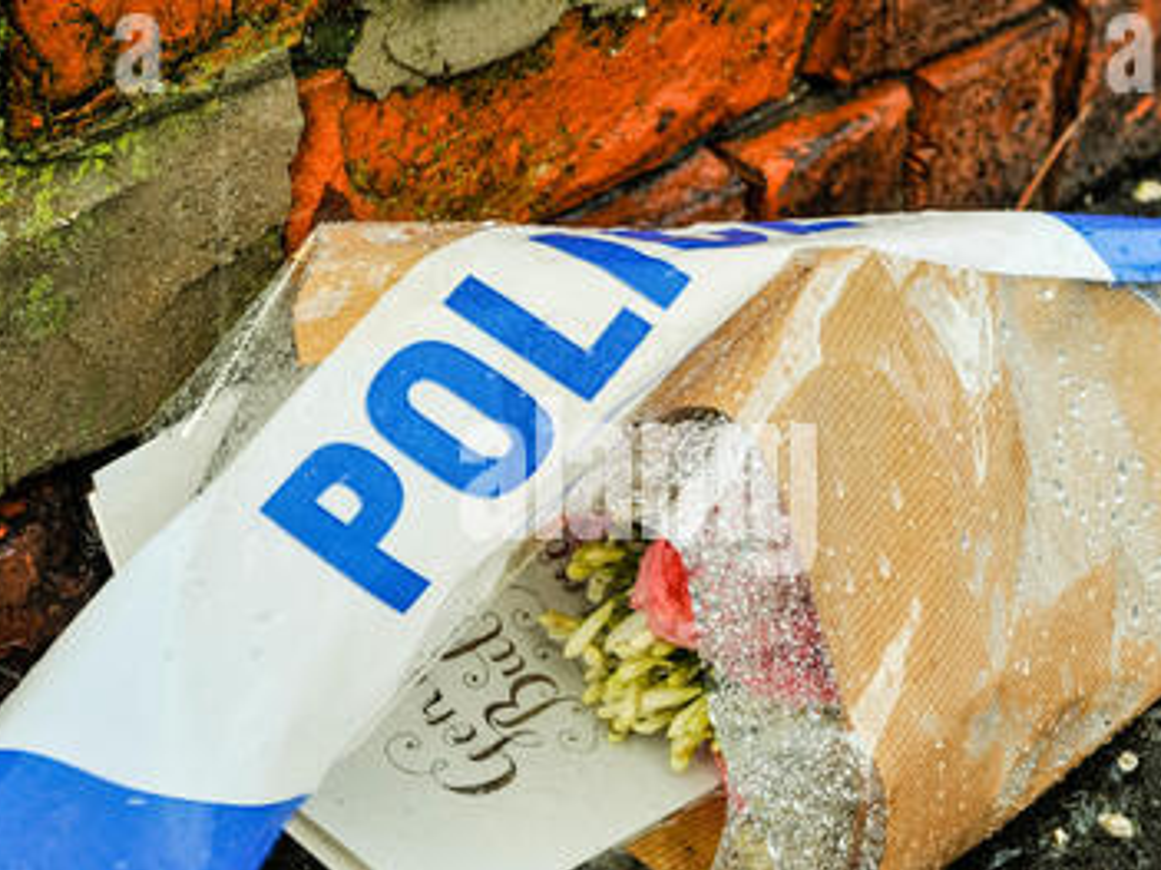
How far back from the lens is the red brick at 831,157?
A) 133 cm B) 38 cm C) 71 cm
Answer: A
